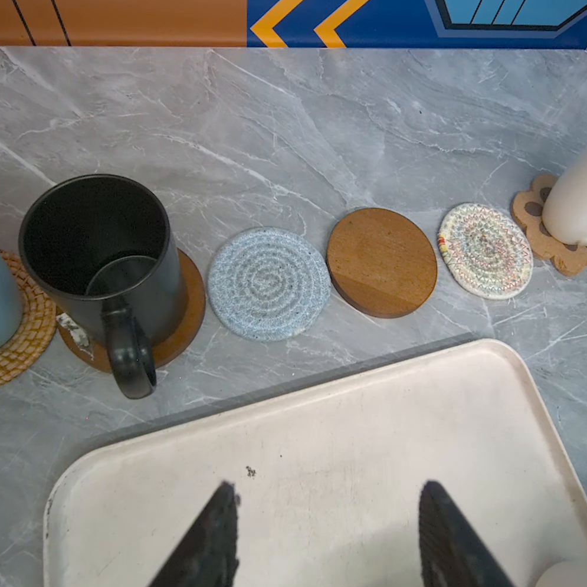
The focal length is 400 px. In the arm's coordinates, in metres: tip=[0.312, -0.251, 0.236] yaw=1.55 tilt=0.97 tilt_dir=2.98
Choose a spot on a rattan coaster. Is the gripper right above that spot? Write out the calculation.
Rattan coaster: at (23, 325)
Going straight down, the gripper lands at: (261, 509)
Gap right in the picture ≈ -0.186 m
Gap up in the picture ≈ 0.115 m
Picture right, in the arm's axes = (cos(yaw), sin(yaw)) = (cos(1.55), sin(1.55)) = (0.021, 1.000)
Picture up, in the arm's axes = (-sin(yaw), cos(yaw)) = (-1.000, 0.021)
Move = gap right × picture right + gap up × picture up = -0.186 × (0.021, 1.000) + 0.115 × (-1.000, 0.021) = (-0.119, -0.184) m
New position = tip + move = (0.312, -0.251) + (-0.119, -0.184) = (0.193, -0.435) m
Distance to move = √((-0.119)² + (-0.184)²) = 0.219 m
Lined up (within 0.02 m)? 0.219 ≥ 0.02, so no
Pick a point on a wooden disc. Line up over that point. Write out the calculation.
Wooden disc: at (189, 312)
Going straight down, the gripper lands at: (261, 509)
Gap right in the picture ≈ -0.069 m
Gap up in the picture ≈ 0.133 m
Picture right, in the arm's axes = (cos(yaw), sin(yaw)) = (cos(1.55), sin(1.55)) = (0.021, 1.000)
Picture up, in the arm's axes = (-sin(yaw), cos(yaw)) = (-1.000, 0.021)
Move = gap right × picture right + gap up × picture up = -0.069 × (0.021, 1.000) + 0.133 × (-1.000, 0.021) = (-0.134, -0.066) m
New position = tip + move = (0.312, -0.251) + (-0.134, -0.066) = (0.178, -0.317) m
Distance to move = √((-0.134)² + (-0.066)²) = 0.149 m
Lined up already (within 0.02 m)? 0.149 ≥ 0.02, so no
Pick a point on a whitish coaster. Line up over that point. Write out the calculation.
Whitish coaster: at (484, 252)
Going straight down, the gripper lands at: (261, 509)
Gap right in the picture ≈ 0.212 m
Gap up in the picture ≈ 0.219 m
Picture right, in the arm's axes = (cos(yaw), sin(yaw)) = (cos(1.55), sin(1.55)) = (0.021, 1.000)
Picture up, in the arm's axes = (-sin(yaw), cos(yaw)) = (-1.000, 0.021)
Move = gap right × picture right + gap up × picture up = 0.212 × (0.021, 1.000) + 0.219 × (-1.000, 0.021) = (-0.215, 0.217) m
New position = tip + move = (0.312, -0.251) + (-0.215, 0.217) = (0.097, -0.034) m
Distance to move = √((-0.215)² + 0.217²) = 0.305 m
Lined up already (within 0.02 m)? 0.305 ≥ 0.02, so no
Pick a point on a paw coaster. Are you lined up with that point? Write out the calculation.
Paw coaster: at (569, 258)
Going straight down, the gripper lands at: (261, 509)
Gap right in the picture ≈ 0.315 m
Gap up in the picture ≈ 0.225 m
Picture right, in the arm's axes = (cos(yaw), sin(yaw)) = (cos(1.55), sin(1.55)) = (0.021, 1.000)
Picture up, in the arm's axes = (-sin(yaw), cos(yaw)) = (-1.000, 0.021)
Move = gap right × picture right + gap up × picture up = 0.315 × (0.021, 1.000) + 0.225 × (-1.000, 0.021) = (-0.218, 0.320) m
New position = tip + move = (0.312, -0.251) + (-0.218, 0.320) = (0.094, 0.069) m
Distance to move = √((-0.218)² + 0.320²) = 0.387 m
Lined up (within 0.02 m)? 0.387 ≥ 0.02, so no
